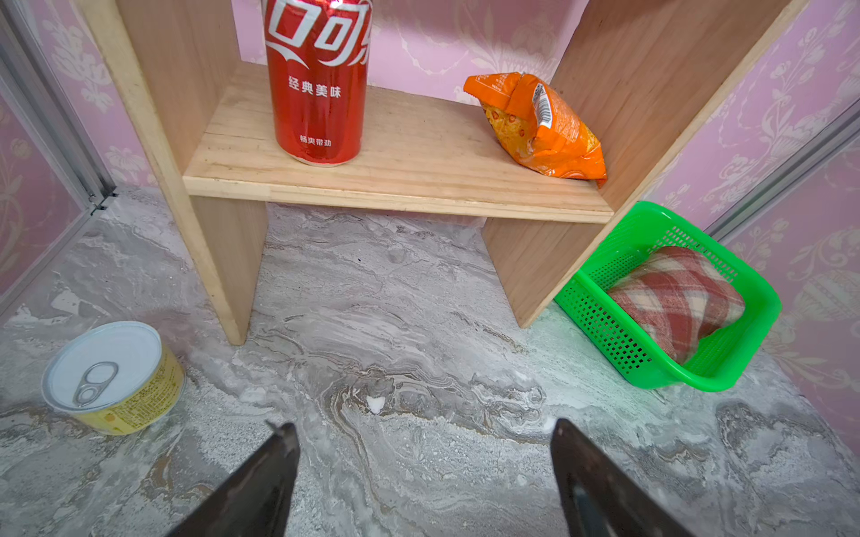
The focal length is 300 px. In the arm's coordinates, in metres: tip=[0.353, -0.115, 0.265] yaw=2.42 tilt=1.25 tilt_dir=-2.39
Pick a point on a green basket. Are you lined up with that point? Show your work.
Green basket: pixel (599, 325)
Going straight down, the gripper lands at: (352, 526)
Gap right in the image ≈ 0.323 m
Gap up in the image ≈ 0.219 m
Image right, in the arm's axes = (cos(yaw), sin(yaw)) = (cos(2.42), sin(2.42)) = (-0.751, 0.661)
Image up, in the arm's axes = (-sin(yaw), cos(yaw)) = (-0.661, -0.751)
Move = gap right × image right + gap up × image up = 0.323 × (-0.751, 0.661) + 0.219 × (-0.661, -0.751) = (-0.387, 0.049) m
New position = tip + move = (0.353, -0.115) + (-0.387, 0.049) = (-0.034, -0.066) m
Distance to move = √((-0.387)² + 0.049²) = 0.390 m
Lined up (within 0.02 m)? 0.390 ≥ 0.02, so no
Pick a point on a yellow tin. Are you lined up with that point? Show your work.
Yellow tin: pixel (112, 378)
Going straight down, the gripper lands at: (352, 526)
Gap right in the image ≈ -0.214 m
Gap up in the image ≈ 0.081 m
Image right, in the arm's axes = (cos(yaw), sin(yaw)) = (cos(2.42), sin(2.42)) = (-0.751, 0.661)
Image up, in the arm's axes = (-sin(yaw), cos(yaw)) = (-0.661, -0.751)
Move = gap right × image right + gap up × image up = -0.214 × (-0.751, 0.661) + 0.081 × (-0.661, -0.751) = (0.107, -0.202) m
New position = tip + move = (0.353, -0.115) + (0.107, -0.202) = (0.460, -0.317) m
Distance to move = √(0.107² + (-0.202)²) = 0.229 m
Lined up (within 0.02 m)? 0.229 ≥ 0.02, so no
